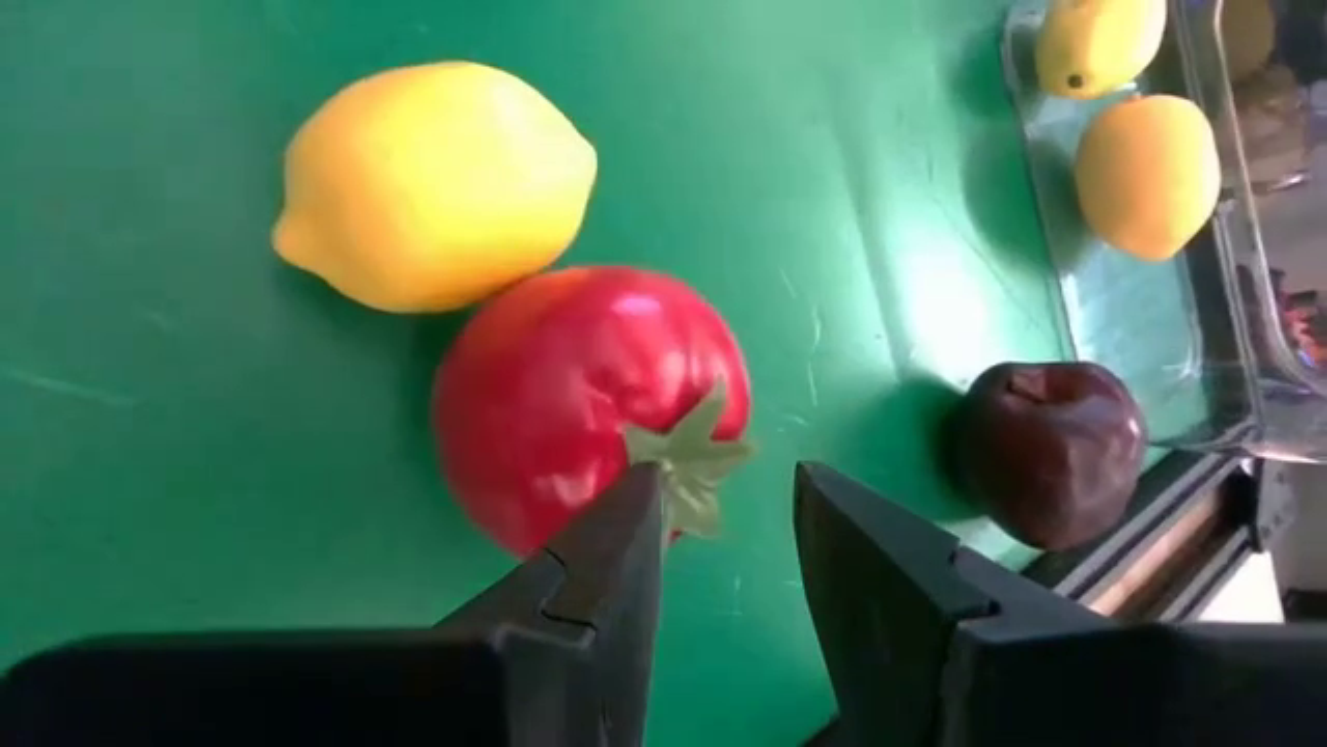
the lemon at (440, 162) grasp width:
6.2 centimetres
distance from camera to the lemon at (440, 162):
13.0 centimetres
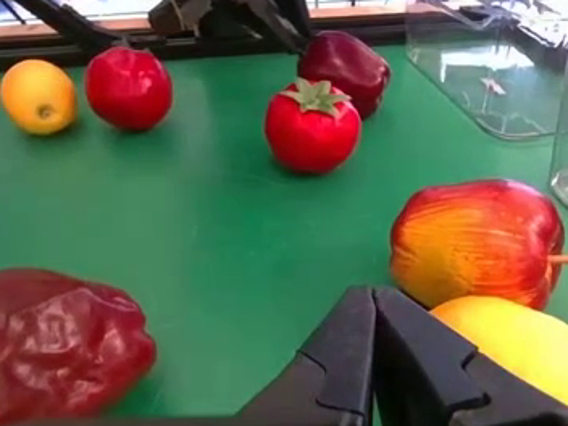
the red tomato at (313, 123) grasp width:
6.7 centimetres
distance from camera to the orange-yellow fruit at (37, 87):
41.9 centimetres
